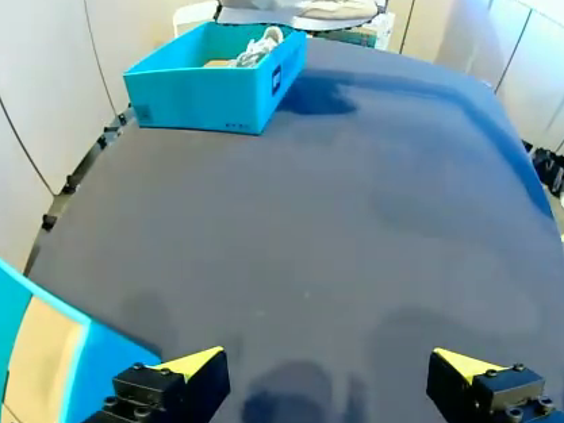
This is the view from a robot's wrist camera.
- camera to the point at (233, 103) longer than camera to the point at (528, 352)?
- yep
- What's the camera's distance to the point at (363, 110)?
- 593 mm
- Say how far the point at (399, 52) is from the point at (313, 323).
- 2288 mm
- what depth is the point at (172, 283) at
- 348 mm
